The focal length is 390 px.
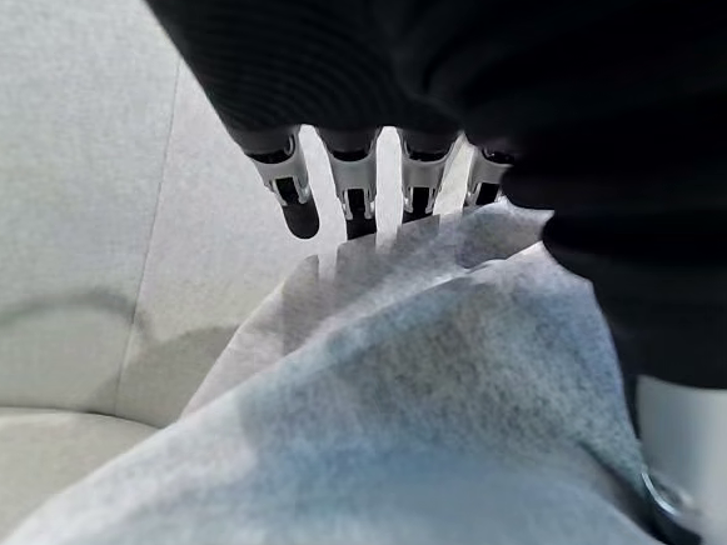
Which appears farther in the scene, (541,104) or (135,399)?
(135,399)

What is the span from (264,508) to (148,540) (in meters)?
0.03

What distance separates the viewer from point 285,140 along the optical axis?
0.371 ft

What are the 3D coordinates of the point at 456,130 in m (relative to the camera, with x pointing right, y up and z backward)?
(0.021, 0.032, -0.089)

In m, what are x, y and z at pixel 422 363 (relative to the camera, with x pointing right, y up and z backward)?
(0.017, -0.025, -0.107)

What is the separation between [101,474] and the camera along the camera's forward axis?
10.6cm

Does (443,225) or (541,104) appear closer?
(541,104)

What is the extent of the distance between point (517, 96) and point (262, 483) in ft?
0.31

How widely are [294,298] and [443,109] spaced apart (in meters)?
0.09

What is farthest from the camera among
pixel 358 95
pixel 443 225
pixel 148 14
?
pixel 148 14

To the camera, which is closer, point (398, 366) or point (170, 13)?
point (170, 13)

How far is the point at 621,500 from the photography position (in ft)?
0.26

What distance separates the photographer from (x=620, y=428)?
0.293ft

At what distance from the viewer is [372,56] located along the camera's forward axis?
63mm

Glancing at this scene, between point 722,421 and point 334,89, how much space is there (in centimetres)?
8.4

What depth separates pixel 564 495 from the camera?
0.08 meters

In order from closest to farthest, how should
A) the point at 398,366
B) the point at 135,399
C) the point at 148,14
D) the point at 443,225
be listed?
the point at 398,366 → the point at 443,225 → the point at 148,14 → the point at 135,399

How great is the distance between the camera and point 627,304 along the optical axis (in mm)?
57

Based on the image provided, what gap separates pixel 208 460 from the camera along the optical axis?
3.82 inches

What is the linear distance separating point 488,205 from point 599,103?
107 millimetres

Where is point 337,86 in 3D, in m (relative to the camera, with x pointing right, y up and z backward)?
(-0.004, 0.032, -0.071)

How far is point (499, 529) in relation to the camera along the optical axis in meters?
0.08
